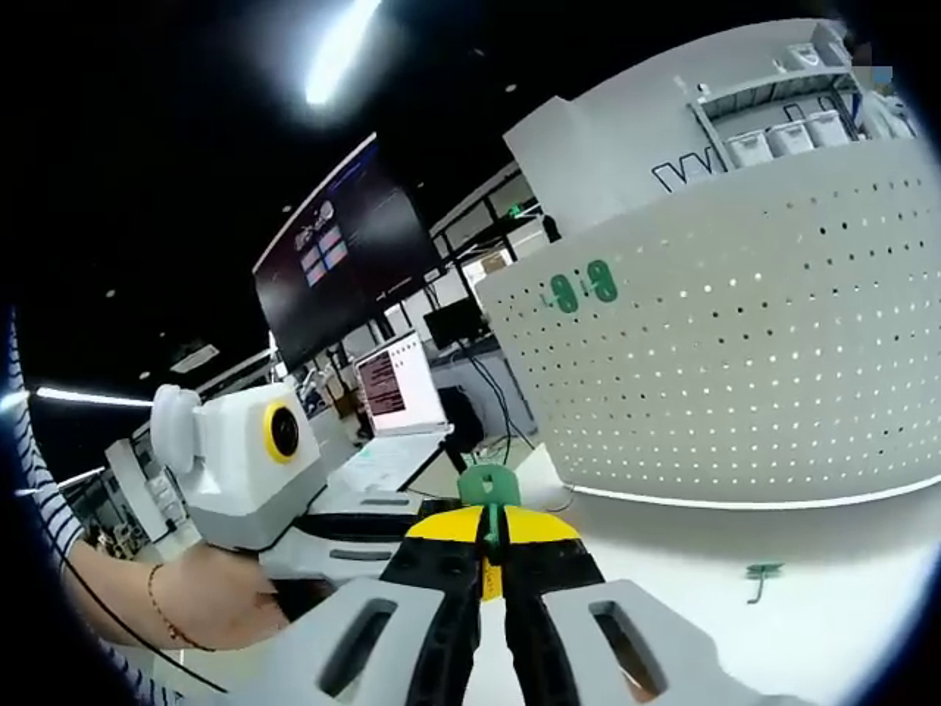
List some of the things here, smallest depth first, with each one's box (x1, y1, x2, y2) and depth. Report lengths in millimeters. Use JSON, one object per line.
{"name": "large black monitor", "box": [254, 135, 440, 369], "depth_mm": 570}
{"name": "laptop", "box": [338, 331, 451, 491], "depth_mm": 771}
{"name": "black office chair", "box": [438, 387, 484, 471], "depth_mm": 2673}
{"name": "small black monitor", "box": [425, 297, 488, 350], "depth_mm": 2915}

